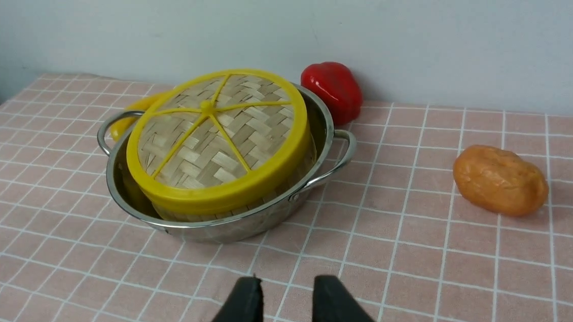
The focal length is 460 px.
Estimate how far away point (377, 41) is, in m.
0.622
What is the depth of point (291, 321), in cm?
44.5
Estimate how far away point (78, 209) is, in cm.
63.0
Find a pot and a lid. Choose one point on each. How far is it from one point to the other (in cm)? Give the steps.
Pot: at (241, 226), depth ≈ 48.3 cm
Lid: at (221, 136), depth ≈ 51.4 cm
Gap in the image plane ≈ 10.2 cm
Depth gap = 51.4 - 48.3 = 3.1 cm
Straight-line distance = sqrt(gap in the image plane^2 + depth gap^2) = sqrt(10.2^2 + 3.1^2) = 10.7 cm
